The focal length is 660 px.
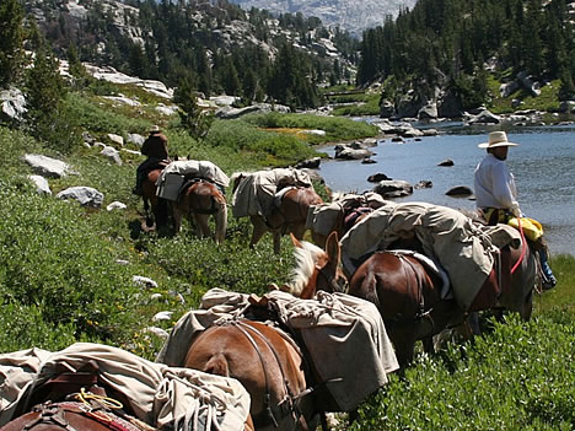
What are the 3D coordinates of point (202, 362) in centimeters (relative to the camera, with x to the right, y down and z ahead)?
(-63, 108, 504)

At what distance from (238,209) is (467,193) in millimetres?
20531

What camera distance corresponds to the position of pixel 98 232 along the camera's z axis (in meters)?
13.7

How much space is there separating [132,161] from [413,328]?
22278 mm

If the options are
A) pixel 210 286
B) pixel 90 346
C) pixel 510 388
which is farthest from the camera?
pixel 210 286

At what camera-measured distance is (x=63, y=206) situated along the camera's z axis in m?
13.3

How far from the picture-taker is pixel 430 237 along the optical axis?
338 inches

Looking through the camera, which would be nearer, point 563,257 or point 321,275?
point 321,275

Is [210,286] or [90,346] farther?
[210,286]

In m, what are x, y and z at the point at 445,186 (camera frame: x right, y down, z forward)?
(8.69, -1.63, 36.10)

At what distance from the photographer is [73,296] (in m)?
8.90

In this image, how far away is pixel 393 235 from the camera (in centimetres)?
888

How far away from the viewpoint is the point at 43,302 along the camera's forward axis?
8735 mm

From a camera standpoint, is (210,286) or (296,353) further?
(210,286)

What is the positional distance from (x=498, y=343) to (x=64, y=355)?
593 cm

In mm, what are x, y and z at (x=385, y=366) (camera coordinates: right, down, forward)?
(906, 1386, 6194)

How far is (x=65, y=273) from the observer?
9304mm

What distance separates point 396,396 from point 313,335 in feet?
4.85

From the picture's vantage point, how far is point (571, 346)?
8.05 metres

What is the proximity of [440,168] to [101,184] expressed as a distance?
28603 millimetres

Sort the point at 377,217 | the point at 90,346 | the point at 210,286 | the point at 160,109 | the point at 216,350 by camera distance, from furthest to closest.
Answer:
the point at 160,109, the point at 210,286, the point at 377,217, the point at 216,350, the point at 90,346

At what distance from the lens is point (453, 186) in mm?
35589

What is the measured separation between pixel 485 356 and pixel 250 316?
3.63 meters
